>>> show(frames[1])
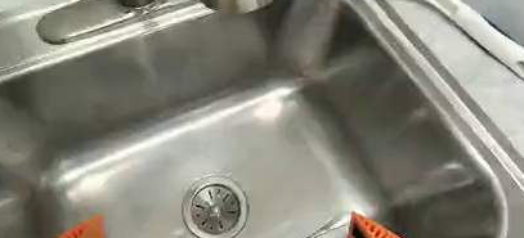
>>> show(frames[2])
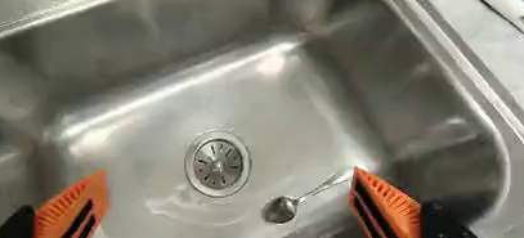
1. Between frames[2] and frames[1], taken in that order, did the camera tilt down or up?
up
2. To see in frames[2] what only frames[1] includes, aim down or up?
up
